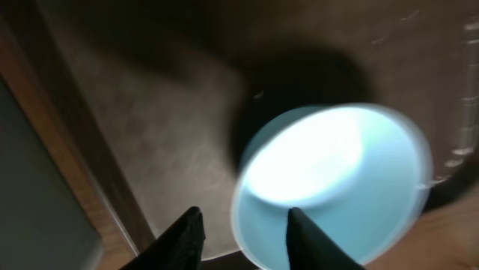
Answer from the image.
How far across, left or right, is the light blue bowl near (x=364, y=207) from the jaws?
For the light blue bowl: 9.0 centimeters right.
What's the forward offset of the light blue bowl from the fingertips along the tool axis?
The light blue bowl: 6.3 centimeters.
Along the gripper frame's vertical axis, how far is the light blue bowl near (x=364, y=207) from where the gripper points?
It's 5.1 centimeters down in the gripper's frame.
